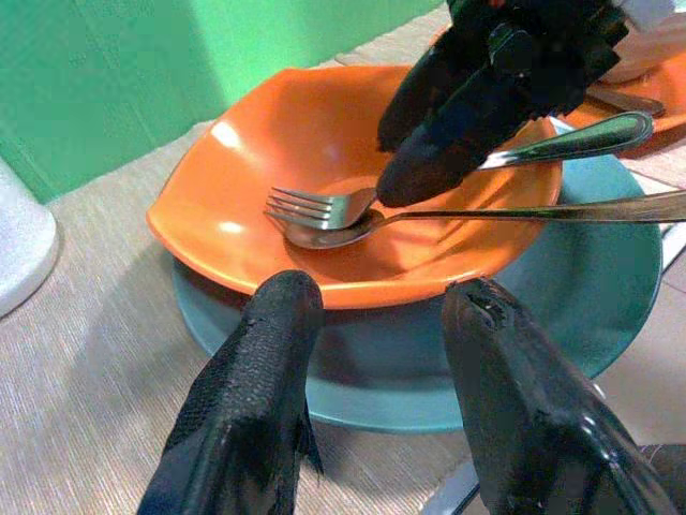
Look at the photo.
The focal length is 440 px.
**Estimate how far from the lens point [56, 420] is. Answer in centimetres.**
That's 19.8cm.

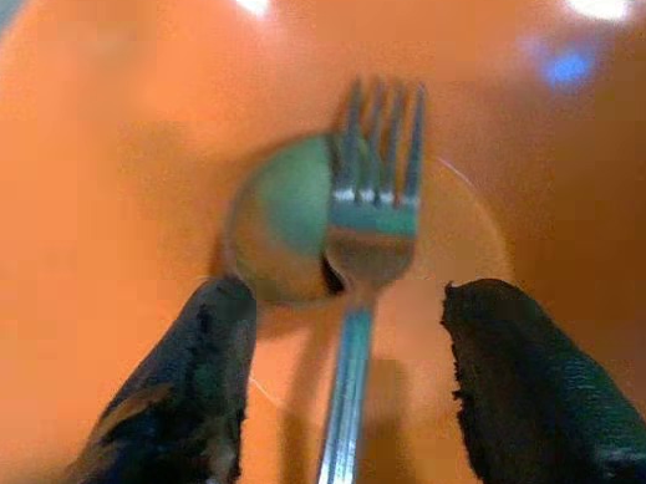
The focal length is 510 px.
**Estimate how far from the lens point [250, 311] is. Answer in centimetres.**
That's 9.6cm.

